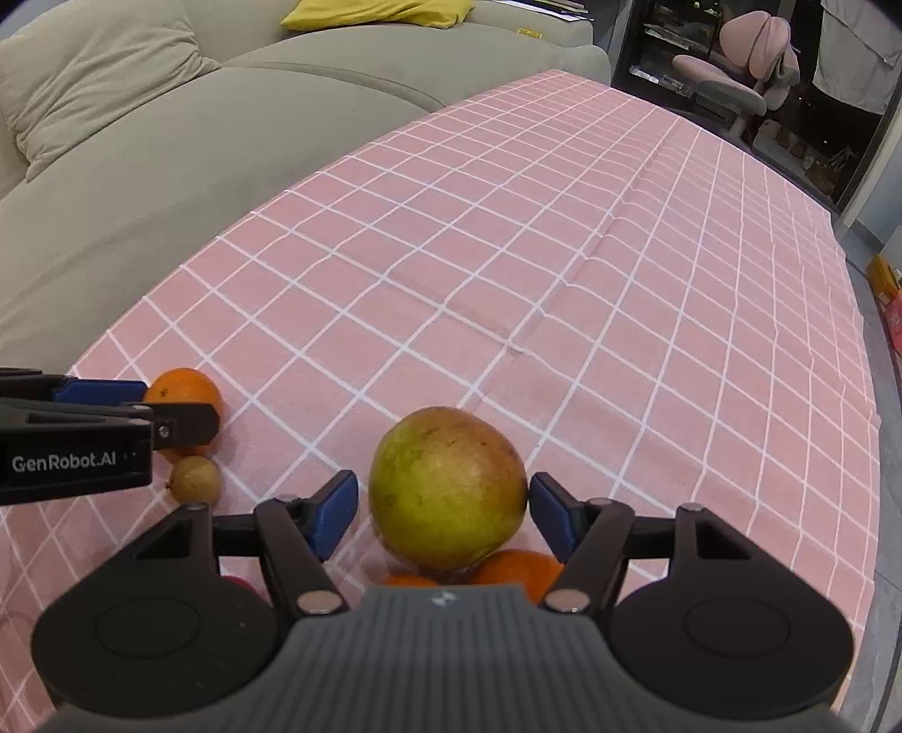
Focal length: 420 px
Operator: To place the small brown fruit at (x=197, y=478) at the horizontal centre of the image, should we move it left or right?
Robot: Right.
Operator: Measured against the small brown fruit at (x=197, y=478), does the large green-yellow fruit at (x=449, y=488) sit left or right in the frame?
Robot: Right.
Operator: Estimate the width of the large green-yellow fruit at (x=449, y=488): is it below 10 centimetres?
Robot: Yep.
